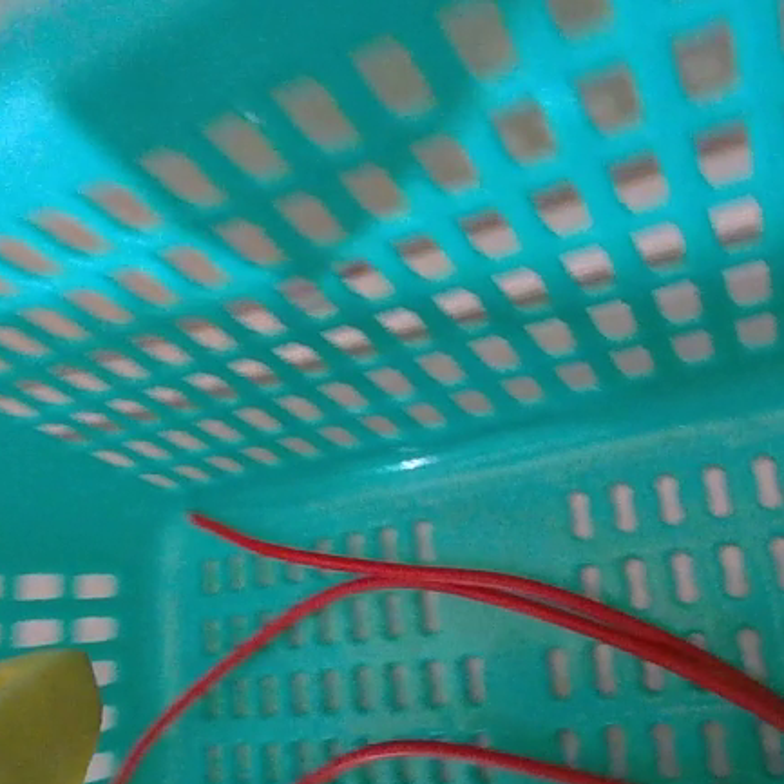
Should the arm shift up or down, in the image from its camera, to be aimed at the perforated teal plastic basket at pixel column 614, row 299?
Up.
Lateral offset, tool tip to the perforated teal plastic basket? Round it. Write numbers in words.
One inch right.
